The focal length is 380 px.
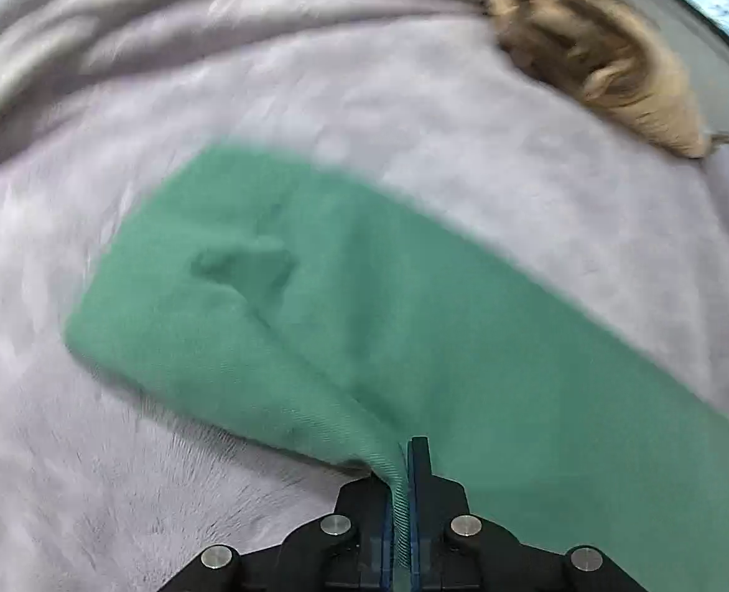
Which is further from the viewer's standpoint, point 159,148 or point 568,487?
point 159,148

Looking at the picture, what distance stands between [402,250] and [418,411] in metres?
0.07

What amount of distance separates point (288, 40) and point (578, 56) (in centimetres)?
31.2

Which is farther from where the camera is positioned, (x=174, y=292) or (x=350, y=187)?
(x=350, y=187)

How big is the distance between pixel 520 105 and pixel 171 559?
0.38m

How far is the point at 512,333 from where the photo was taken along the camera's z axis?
0.15m

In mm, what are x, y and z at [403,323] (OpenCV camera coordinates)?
(15, 10, 143)

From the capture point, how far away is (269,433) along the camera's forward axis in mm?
109

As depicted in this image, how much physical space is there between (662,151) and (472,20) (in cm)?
31.2

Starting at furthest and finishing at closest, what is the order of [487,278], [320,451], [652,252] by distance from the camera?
[652,252] → [487,278] → [320,451]

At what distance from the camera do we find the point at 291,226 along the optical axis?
153 millimetres

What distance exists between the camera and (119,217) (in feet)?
0.45

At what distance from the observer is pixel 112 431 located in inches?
3.84

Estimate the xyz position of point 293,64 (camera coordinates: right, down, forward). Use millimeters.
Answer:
(-50, -156, 221)

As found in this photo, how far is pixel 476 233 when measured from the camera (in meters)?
0.18

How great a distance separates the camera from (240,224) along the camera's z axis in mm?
148

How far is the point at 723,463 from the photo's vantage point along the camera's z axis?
136mm
